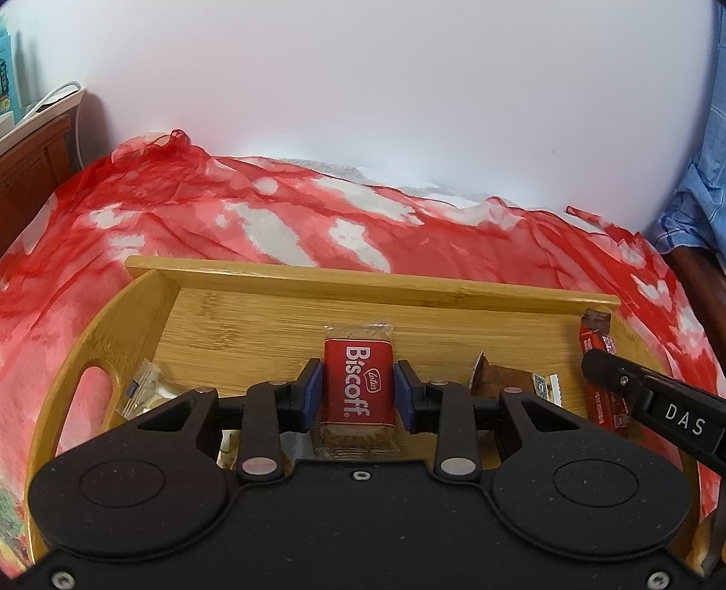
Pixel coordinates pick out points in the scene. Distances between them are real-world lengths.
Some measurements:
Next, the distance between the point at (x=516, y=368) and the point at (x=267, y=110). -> About 402 mm.
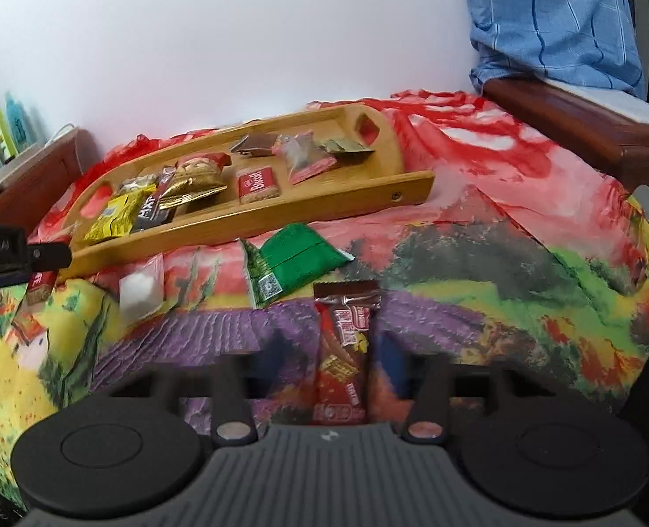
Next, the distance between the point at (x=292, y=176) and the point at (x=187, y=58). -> About 527 mm.
